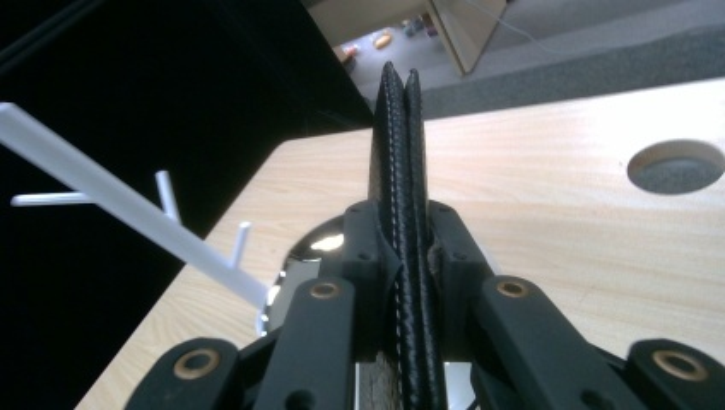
How much distance separates the camera from the surface at x=300, y=226 (m)?
roughly 0.454 metres
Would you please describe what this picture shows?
A dark two-fingered gripper grasps a flat black item with visible stitching over a light wood-grain tabletop, with a white branched stand on a shiny round base at the left and a round hole in the table at the right.
Depth estimate for the surface at x=700, y=306, please. I need it in m.
roughly 0.193 metres
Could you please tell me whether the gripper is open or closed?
The gripper is closed around a thin black item.
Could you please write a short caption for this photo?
A robotic gripper holds a thin black stitched item above a light wooden table.
